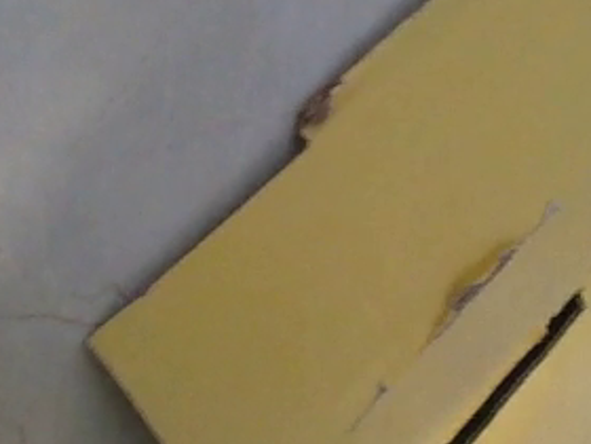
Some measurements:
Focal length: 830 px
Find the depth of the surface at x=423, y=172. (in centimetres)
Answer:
12.2 centimetres.
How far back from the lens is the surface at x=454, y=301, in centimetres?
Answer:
13.1 centimetres.
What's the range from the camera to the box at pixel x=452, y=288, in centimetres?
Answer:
13.0 centimetres.
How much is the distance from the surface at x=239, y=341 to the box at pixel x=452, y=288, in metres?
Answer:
0.045 metres.
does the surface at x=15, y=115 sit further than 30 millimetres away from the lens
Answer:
Yes.
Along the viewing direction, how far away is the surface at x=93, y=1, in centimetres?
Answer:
7.5 centimetres.
